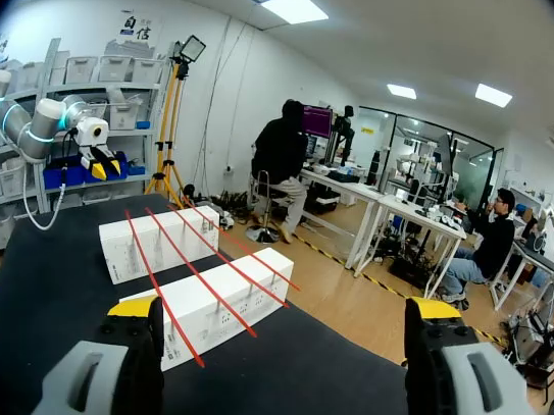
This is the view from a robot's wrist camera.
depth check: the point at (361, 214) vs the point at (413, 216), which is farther The point at (361, 214).
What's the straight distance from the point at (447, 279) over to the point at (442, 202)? 0.77 metres.
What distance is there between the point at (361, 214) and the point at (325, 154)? 1.28 metres.
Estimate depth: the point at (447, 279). 1.52 metres.
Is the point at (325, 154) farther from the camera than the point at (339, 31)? Yes.
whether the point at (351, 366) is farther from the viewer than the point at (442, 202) No.
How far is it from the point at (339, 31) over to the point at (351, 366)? 3.20 metres.
